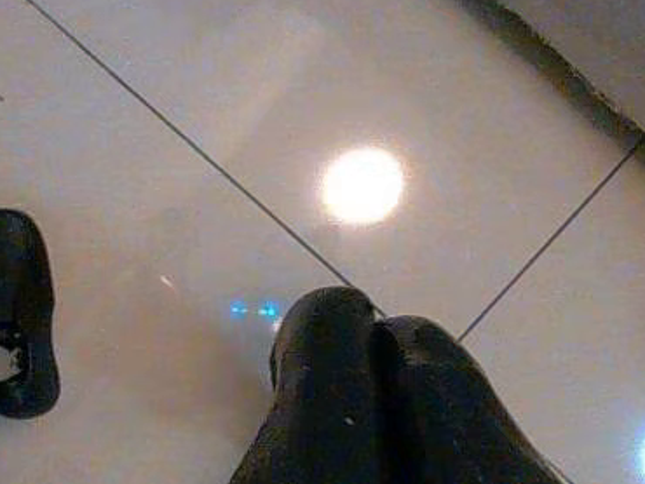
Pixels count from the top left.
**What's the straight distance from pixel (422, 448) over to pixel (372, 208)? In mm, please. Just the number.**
576

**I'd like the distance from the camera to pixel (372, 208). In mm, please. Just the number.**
637

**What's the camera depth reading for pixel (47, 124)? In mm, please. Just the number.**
641

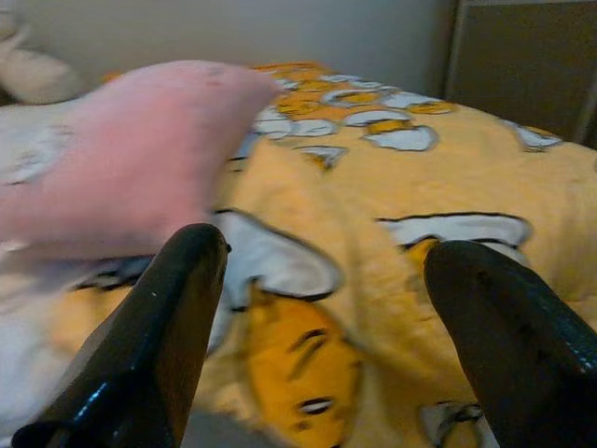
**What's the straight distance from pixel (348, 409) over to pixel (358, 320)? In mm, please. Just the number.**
74

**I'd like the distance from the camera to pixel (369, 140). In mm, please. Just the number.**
660

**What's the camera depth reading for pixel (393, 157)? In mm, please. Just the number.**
590

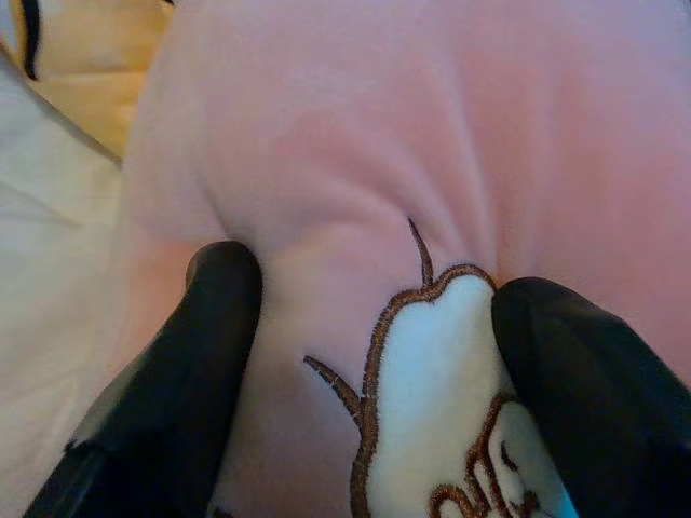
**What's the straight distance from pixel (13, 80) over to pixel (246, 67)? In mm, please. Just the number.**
141

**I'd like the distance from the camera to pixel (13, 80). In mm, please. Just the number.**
174

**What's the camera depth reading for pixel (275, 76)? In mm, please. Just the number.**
92

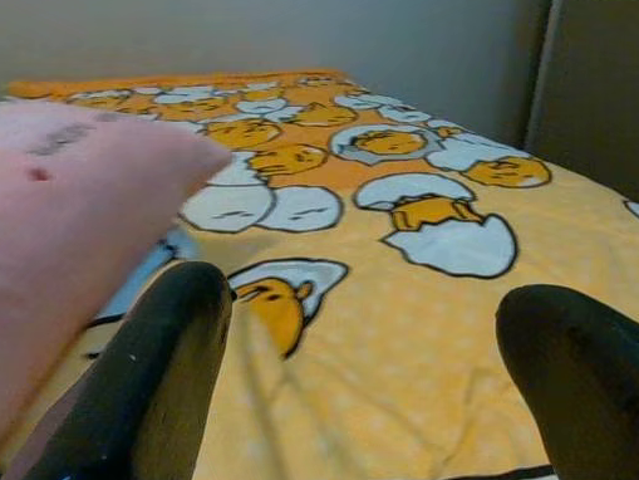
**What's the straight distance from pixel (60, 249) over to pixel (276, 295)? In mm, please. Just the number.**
177

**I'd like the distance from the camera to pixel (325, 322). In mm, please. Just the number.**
386

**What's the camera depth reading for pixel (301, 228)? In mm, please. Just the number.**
528

